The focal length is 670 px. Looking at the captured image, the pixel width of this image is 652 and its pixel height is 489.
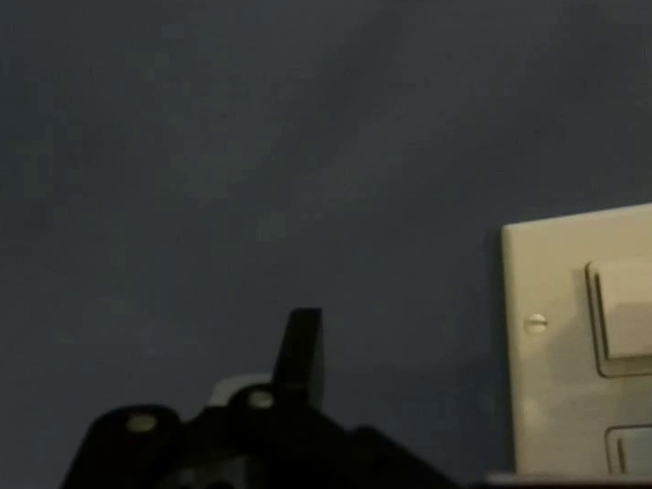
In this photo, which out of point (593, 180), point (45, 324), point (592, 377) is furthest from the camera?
point (45, 324)

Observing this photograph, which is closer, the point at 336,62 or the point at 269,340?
the point at 269,340

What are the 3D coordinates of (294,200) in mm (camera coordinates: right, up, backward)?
(-11, 16, -245)

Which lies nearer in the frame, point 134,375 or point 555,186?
point 555,186

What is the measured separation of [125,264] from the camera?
0.869ft

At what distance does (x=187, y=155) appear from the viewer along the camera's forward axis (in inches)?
10.98

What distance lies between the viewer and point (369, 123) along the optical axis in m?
0.248

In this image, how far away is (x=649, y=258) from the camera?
0.175m

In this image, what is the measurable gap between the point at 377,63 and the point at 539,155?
0.260 ft

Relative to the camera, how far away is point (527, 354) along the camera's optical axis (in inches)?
7.04

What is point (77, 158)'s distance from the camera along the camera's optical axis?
0.307 meters

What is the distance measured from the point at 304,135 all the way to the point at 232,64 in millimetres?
59

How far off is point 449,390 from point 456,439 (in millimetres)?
14

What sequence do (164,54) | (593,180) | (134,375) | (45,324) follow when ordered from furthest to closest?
(164,54)
(45,324)
(134,375)
(593,180)

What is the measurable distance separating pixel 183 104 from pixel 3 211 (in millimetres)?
96

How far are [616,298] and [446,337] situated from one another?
51 mm

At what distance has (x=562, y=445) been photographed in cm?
16.5

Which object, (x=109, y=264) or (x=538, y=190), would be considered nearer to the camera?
(x=538, y=190)

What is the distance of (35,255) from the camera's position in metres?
0.289

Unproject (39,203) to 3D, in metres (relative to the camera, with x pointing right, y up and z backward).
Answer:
(-0.125, 0.018, -0.304)

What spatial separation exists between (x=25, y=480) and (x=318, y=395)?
149mm

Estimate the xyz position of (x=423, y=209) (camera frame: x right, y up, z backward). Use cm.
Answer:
(3.3, 1.2, -22.2)

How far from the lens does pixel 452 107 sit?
0.776 feet
